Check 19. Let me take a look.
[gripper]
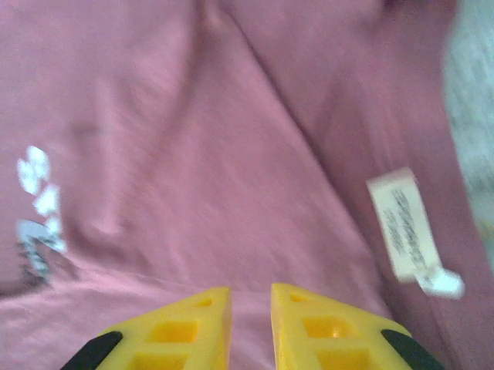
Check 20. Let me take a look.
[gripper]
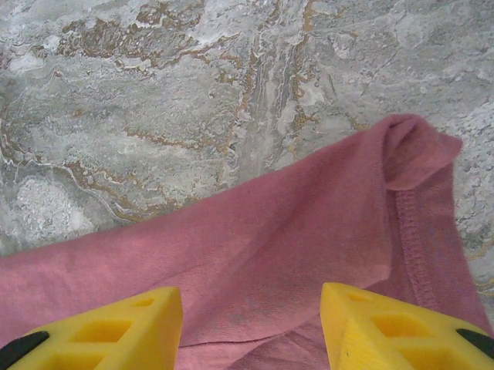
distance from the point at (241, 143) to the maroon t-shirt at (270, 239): 53 mm
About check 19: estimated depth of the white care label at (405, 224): 120 mm
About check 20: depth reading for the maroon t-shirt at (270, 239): 148 mm
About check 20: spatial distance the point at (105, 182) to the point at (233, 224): 96 mm
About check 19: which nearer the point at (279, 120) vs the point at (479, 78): The point at (479, 78)
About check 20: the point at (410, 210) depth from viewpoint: 131 mm
